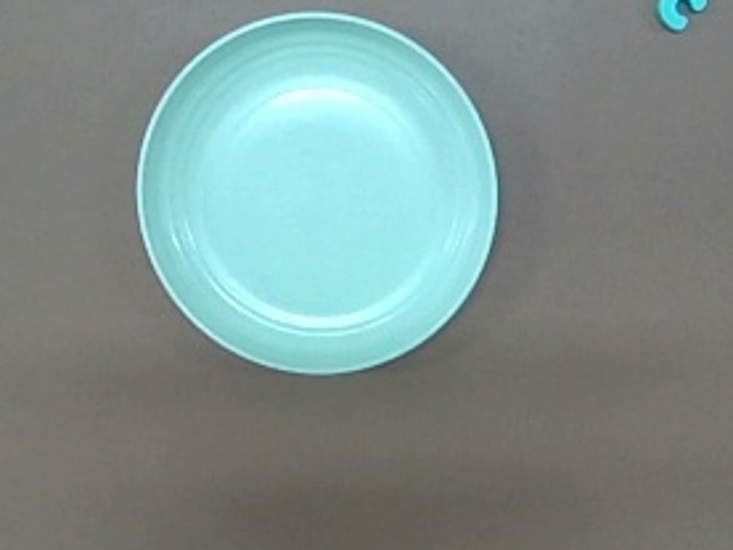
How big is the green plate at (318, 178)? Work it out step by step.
Actual span ≈ 19.6 cm
Edges: (317, 14), (317, 374)
Apparent span = 374 − 14 = 360 px
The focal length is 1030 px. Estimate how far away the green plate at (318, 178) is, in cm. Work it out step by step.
Distance from the camera = focal length × actual span ÷ apparent span = 1030 × 19.6 ÷ 360 = 56.1 cm
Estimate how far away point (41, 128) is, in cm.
57.9
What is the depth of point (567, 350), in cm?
60.5
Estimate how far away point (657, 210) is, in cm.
58.5
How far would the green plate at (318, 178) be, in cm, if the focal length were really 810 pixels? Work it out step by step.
Distance from the camera = focal length × actual span ÷ apparent span = 810 × 19.6 ÷ 360 = 44.1 cm
